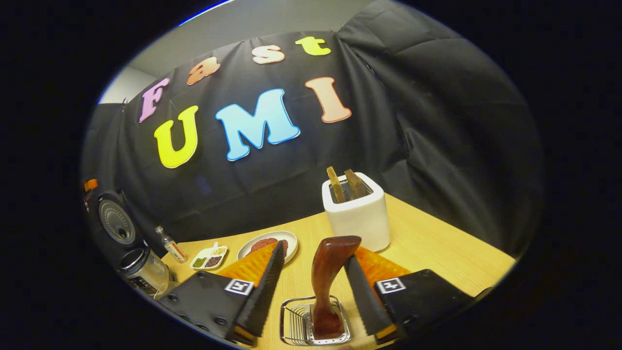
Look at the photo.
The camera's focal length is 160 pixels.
Q: distance from camera to point (391,131)?
A: 67.6 cm
Q: distance from camera to point (245,142)?
A: 61.2 cm
Q: distance from camera to point (207,242)?
A: 54.3 cm
Q: distance from camera to point (316,280)?
A: 11.8 cm
Q: distance from camera to point (190,244)?
A: 54.0 cm
